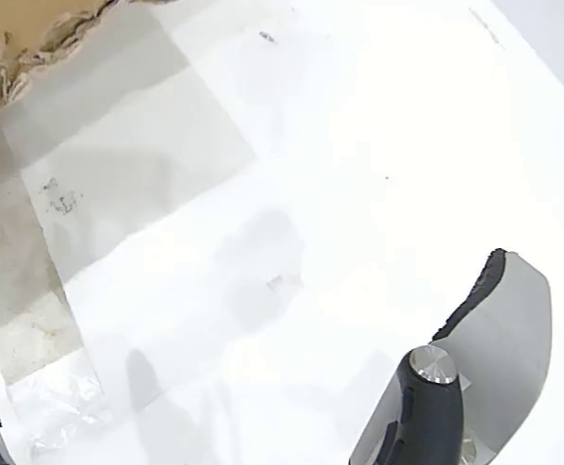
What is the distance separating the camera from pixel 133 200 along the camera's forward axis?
10.00 inches

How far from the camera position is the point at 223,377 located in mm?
242

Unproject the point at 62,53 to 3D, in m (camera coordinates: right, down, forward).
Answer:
(-0.072, -0.058, 0.138)

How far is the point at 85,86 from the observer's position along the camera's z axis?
26.4 cm

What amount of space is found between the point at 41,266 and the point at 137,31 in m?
0.158

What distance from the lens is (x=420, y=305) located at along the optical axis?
266 mm

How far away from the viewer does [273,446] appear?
0.238 metres

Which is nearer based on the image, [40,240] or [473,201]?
[40,240]

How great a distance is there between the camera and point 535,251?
284 millimetres

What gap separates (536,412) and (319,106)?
21.7 cm

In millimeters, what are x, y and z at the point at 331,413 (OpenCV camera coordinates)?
(24, 98, 246)

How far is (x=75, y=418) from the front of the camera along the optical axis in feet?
0.740

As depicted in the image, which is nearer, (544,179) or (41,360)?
(41,360)

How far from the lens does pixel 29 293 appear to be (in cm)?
23.4

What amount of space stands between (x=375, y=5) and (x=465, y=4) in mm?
64

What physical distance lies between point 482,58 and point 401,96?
66 mm

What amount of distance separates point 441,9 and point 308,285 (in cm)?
21.1

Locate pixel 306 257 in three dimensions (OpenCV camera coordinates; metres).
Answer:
(0.011, 0.015, 0.262)

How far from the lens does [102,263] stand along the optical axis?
244 millimetres

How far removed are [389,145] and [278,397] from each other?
163mm

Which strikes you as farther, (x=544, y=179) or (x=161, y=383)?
(x=544, y=179)
